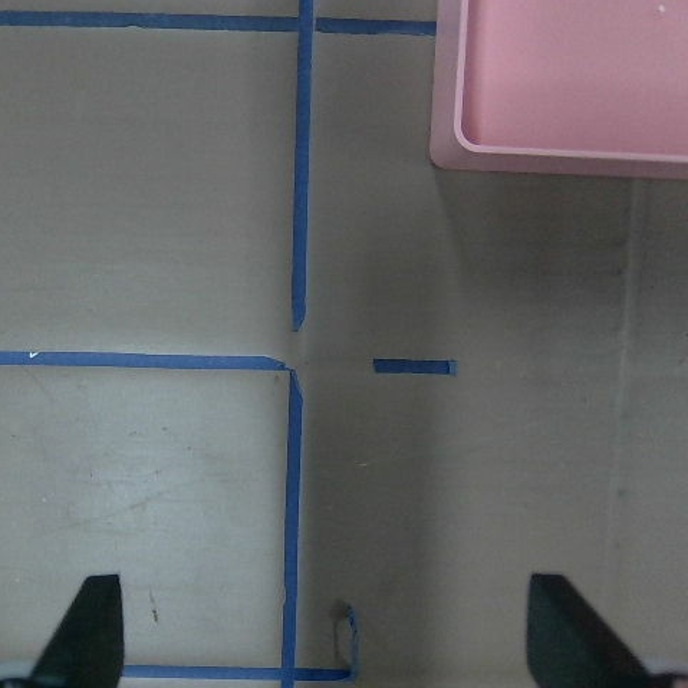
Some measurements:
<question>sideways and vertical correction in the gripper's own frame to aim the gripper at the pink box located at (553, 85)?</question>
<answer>Go 17.8 centimeters to the right and 20.4 centimeters up.</answer>
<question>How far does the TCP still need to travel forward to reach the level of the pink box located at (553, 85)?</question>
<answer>About 33.3 centimeters along the axis.</answer>
